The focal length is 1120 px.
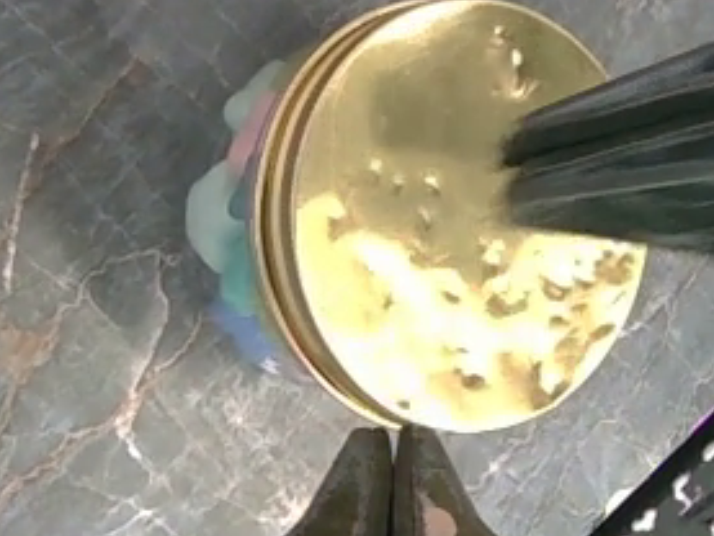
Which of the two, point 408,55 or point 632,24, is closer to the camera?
point 408,55

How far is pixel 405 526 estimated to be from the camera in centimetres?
10.5

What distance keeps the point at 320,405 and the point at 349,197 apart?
8.6 cm

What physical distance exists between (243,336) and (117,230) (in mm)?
36

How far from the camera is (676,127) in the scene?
0.130 metres

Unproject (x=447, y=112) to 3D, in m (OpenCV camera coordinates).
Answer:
(0.017, -0.028, 0.205)

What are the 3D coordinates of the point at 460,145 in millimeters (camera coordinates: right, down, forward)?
(19, -22, 207)

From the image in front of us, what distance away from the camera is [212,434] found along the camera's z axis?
0.839 feet

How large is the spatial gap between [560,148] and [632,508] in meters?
0.206

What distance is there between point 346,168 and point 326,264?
0.056 feet

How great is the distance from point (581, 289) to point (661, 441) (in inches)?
4.76

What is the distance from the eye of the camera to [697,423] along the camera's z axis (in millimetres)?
329

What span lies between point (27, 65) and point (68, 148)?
0.018 metres

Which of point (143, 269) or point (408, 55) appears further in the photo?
point (143, 269)

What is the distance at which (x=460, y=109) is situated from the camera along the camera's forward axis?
206 mm

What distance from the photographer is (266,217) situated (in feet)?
0.642

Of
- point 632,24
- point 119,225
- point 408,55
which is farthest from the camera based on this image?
point 632,24

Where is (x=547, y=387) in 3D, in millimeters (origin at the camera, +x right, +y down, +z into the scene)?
(37, 24, 216)

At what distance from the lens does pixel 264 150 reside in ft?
0.645

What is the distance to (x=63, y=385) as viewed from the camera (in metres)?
0.240

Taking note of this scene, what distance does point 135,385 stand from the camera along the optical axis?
24.7cm

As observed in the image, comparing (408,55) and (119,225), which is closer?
(408,55)

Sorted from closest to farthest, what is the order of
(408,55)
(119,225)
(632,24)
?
(408,55), (119,225), (632,24)
